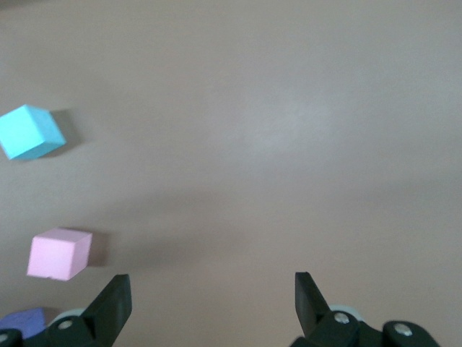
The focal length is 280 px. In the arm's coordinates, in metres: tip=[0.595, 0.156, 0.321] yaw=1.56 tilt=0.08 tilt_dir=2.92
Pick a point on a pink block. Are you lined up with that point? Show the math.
Pink block: pixel (60, 251)
Spot straight below the gripper: (222, 201)
Error right in the image: about -0.248 m
Error up in the image: about -0.064 m
Image right, in the arm's axes = (cos(yaw), sin(yaw)) = (cos(1.56), sin(1.56)) = (0.011, 1.000)
Image up, in the arm's axes = (-sin(yaw), cos(yaw)) = (-1.000, 0.011)
Move = error right * image right + error up * image up = -0.248 * (0.011, 1.000) + (-0.064) * (-1.000, 0.011) = (0.061, -0.249) m
Goal = tip + move = (0.595, 0.156) + (0.061, -0.249) = (0.656, -0.093) m
Length of the move = sqrt(0.061^2 + (-0.249)^2) = 0.256 m
Lined up (within 0.02 m)? 0.256 >= 0.02, so no
